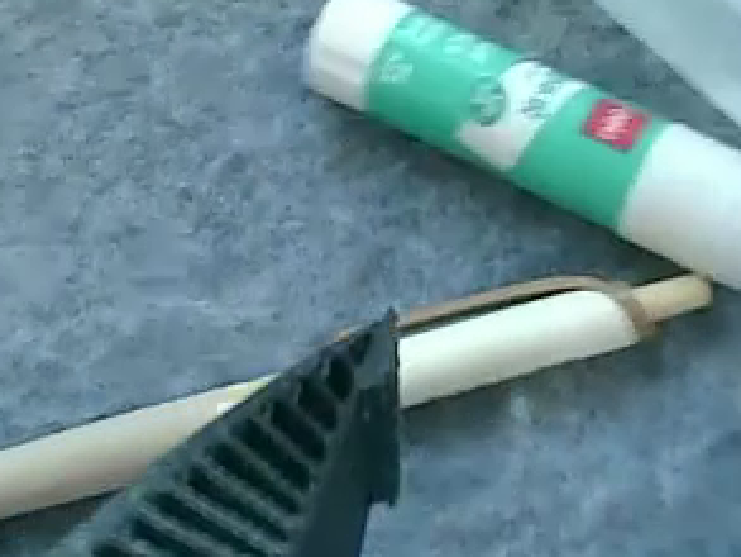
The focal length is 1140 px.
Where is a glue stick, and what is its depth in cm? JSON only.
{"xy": [679, 193], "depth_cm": 17.2}
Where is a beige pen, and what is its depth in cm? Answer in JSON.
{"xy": [557, 330], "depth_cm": 17.3}
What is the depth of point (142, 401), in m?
0.18
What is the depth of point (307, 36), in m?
0.21
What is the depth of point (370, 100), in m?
0.19
